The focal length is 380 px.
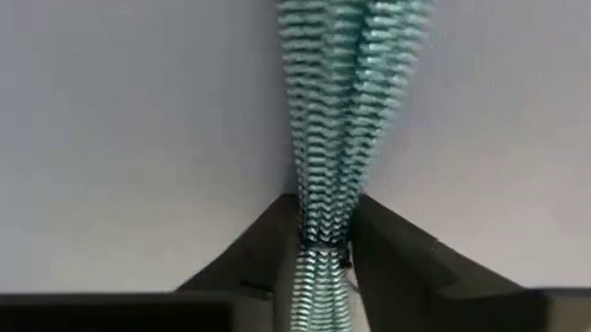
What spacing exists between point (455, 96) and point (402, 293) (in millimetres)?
50

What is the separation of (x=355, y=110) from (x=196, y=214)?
6.0 cm

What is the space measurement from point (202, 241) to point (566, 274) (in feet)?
0.39

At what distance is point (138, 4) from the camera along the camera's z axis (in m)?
0.08

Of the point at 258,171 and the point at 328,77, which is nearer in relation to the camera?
the point at 328,77

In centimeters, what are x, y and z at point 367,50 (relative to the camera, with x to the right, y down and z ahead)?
(1.5, -2.5, 8.0)

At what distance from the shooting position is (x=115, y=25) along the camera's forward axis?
0.09 meters

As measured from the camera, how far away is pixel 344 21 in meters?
0.08

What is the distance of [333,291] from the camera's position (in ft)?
0.36

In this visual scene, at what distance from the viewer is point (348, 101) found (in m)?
0.09

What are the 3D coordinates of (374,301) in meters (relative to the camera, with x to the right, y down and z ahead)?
(0.017, 0.030, 0.086)

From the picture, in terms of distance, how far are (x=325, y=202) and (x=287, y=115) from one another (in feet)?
0.08

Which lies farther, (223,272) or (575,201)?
(575,201)

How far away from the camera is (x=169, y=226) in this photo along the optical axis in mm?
120

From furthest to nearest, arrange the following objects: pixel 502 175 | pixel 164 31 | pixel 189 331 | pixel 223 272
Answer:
pixel 502 175, pixel 164 31, pixel 223 272, pixel 189 331

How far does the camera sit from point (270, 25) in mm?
84

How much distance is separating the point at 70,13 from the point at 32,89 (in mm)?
24

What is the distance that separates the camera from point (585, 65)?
0.291 feet

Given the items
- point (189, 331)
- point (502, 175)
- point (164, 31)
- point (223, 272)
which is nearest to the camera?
point (189, 331)

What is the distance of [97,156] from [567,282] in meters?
0.15

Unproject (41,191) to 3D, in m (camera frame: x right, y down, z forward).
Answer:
(-0.076, 0.008, 0.114)

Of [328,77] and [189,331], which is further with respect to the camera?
[328,77]

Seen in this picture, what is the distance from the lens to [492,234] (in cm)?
11.8
